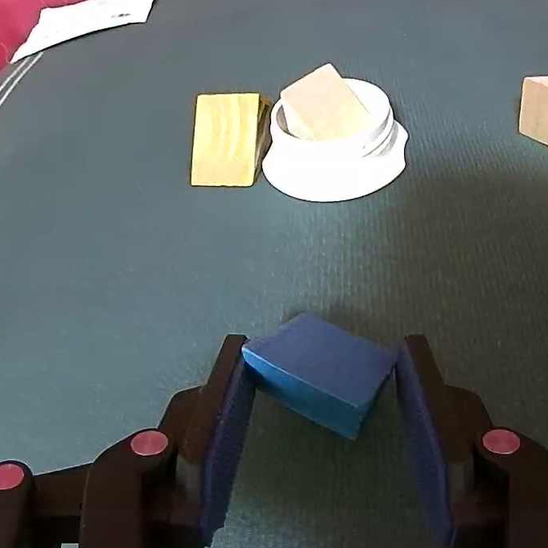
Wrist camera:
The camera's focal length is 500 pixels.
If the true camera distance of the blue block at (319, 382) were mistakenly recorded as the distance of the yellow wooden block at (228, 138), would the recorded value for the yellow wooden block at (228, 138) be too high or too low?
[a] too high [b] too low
b
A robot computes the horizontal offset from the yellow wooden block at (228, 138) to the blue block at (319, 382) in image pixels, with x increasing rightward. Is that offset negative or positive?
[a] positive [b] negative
a
